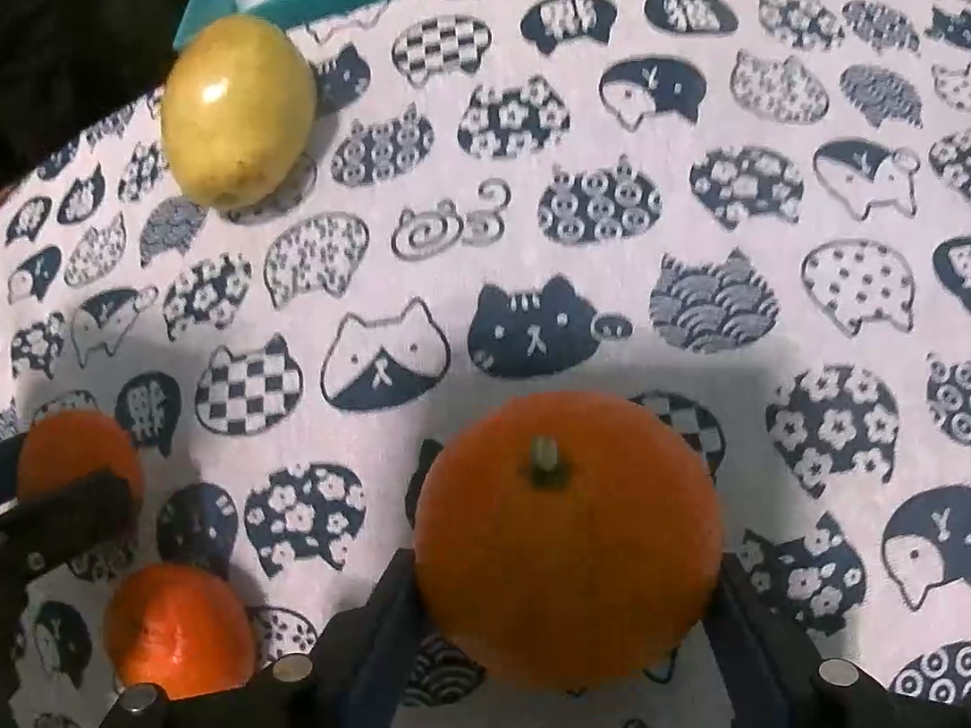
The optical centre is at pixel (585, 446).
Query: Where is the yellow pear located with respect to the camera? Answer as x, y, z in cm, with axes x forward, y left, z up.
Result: (13.8, 10.9, 10.5)
